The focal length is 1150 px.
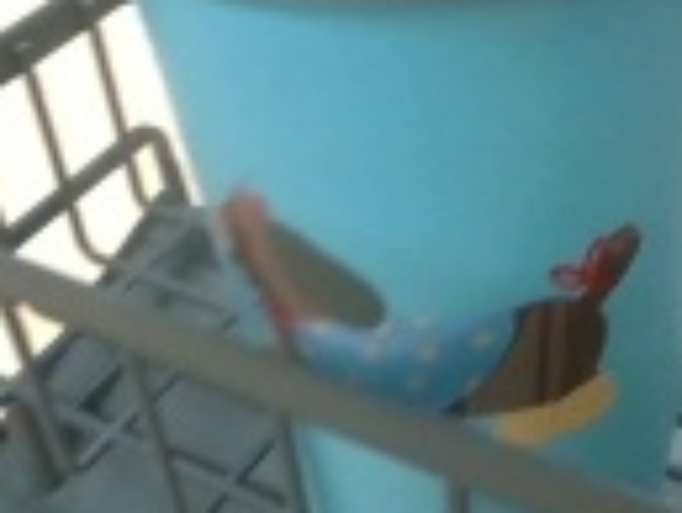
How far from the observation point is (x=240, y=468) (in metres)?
0.239

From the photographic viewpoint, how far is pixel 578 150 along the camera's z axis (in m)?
0.117

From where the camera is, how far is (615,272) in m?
0.132

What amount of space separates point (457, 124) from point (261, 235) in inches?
1.31

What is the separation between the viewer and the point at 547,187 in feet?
0.394

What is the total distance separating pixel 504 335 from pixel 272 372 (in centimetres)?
3.2

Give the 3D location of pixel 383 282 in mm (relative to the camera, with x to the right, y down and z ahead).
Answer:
(5, 3, 131)

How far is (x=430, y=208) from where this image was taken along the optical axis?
0.399ft

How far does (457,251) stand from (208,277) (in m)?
0.146

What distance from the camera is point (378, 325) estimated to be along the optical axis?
137 millimetres

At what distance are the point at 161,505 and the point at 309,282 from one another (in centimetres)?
11.7

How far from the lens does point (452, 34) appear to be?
10.6 centimetres

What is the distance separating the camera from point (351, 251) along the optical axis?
12.9cm

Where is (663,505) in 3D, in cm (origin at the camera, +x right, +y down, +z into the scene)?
(3.4, 2.6, 12.4)

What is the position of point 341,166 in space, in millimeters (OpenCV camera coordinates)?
(0, -10, 121)

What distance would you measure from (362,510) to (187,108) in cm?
6.9

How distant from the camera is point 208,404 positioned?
25.0 cm
